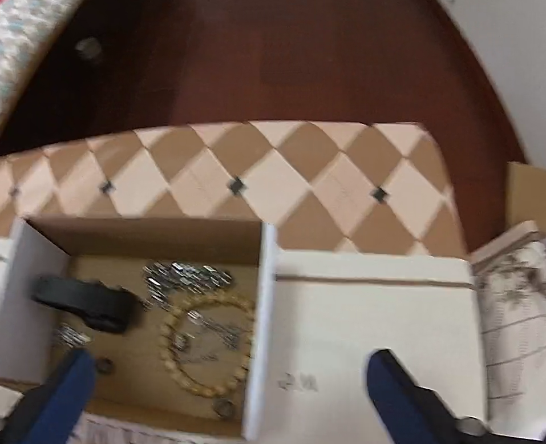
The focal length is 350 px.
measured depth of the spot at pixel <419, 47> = 43.2 in
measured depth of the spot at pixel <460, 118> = 37.2 in
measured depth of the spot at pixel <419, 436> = 2.9 in
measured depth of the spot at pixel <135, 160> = 12.2 in
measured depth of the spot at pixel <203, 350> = 9.2 in
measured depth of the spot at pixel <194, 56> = 41.6 in
